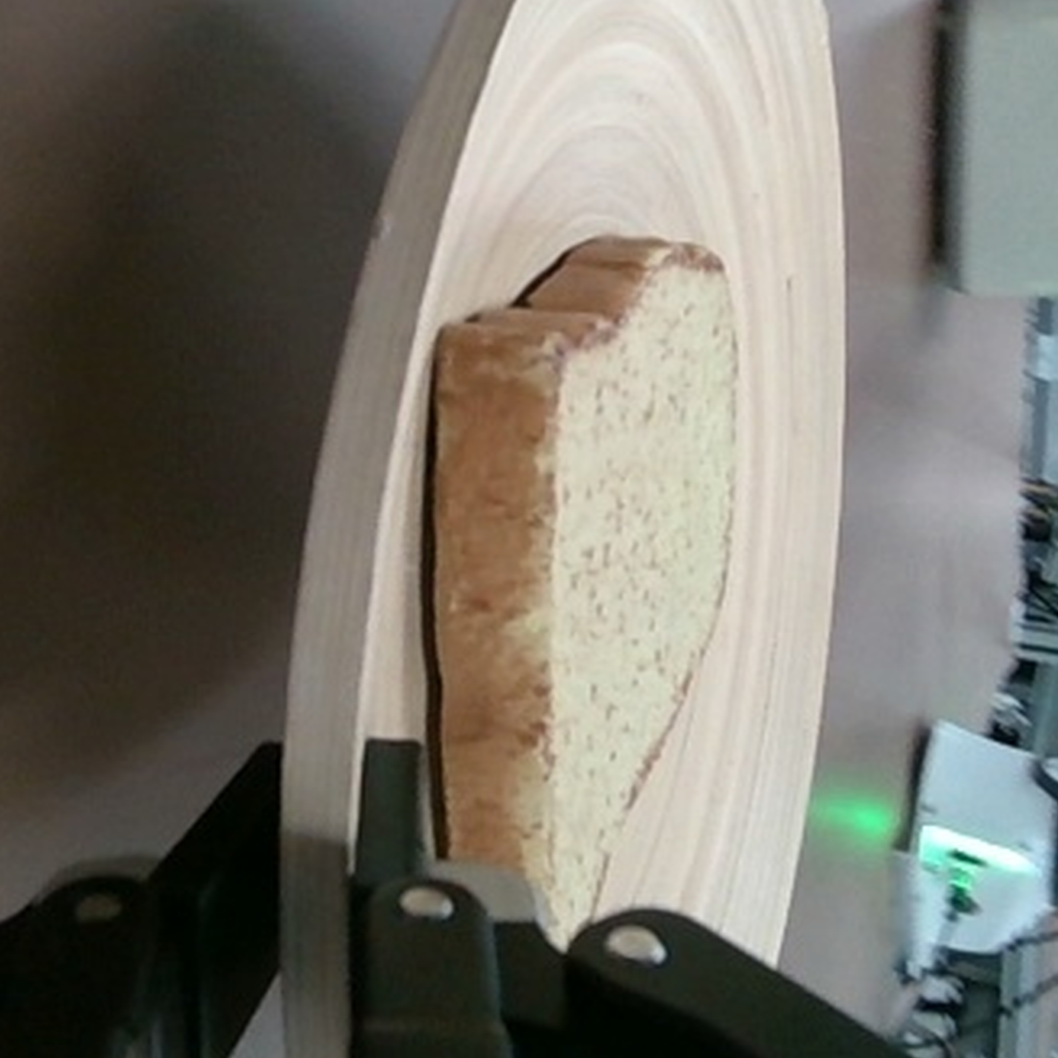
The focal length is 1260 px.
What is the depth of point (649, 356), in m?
0.209
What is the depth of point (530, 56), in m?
0.187
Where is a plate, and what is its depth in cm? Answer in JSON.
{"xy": [653, 85], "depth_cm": 24.5}
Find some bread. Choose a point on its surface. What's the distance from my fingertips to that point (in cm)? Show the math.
Where the fingertips would meet: pixel (322, 860), depth ≈ 16.4 cm
Bread: pixel (604, 537), depth ≈ 19.7 cm
Forward = object depth − fingertip depth = 19.7 − 16.4 = 3.3 cm
Right of the fingertips ≈ 4.2 cm
Down from the fingertips ≈ -3.9 cm
Straight-line distance = √(forward² + right² + down²) = √(3.3² + 4.2² + (-3.9)²) = 6.6 cm
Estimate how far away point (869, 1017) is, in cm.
100.0
